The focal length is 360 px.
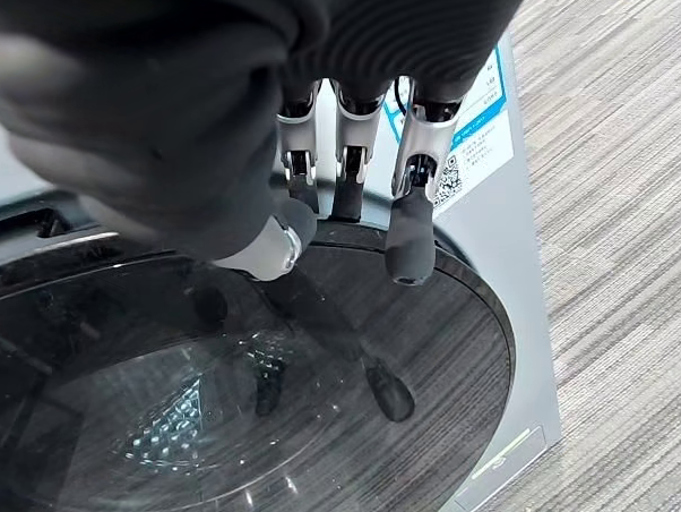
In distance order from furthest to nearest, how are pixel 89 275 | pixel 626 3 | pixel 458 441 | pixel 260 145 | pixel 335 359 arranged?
pixel 626 3 > pixel 458 441 > pixel 335 359 > pixel 89 275 > pixel 260 145

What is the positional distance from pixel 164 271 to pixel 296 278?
0.054 metres

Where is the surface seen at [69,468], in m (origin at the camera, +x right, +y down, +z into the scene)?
(-0.138, 0.108, 0.169)

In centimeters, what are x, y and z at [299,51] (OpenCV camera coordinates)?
(-0.8, -3.7, 6.6)

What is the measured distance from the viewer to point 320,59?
7.1 cm

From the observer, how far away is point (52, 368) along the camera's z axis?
13.7cm

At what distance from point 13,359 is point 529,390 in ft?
1.251

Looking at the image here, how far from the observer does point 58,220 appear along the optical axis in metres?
0.118

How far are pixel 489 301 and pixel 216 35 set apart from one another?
0.654 ft

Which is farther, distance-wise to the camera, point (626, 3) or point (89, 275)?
point (626, 3)

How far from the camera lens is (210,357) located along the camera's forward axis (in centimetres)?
16.7

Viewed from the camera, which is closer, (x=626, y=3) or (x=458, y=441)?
(x=458, y=441)

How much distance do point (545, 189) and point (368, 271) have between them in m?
0.800

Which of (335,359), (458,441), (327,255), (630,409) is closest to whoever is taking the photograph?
(327,255)

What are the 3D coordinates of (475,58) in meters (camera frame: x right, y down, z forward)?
(0.029, -0.042, 0.079)

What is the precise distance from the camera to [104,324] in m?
0.137

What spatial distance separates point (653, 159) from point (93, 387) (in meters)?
0.991

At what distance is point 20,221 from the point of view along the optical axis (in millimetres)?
117

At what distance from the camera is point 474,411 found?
0.882 feet

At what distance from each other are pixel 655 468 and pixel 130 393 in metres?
0.592

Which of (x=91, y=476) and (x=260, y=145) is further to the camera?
(x=91, y=476)

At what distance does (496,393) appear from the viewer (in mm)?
267

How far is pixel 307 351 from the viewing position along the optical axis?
0.617 feet
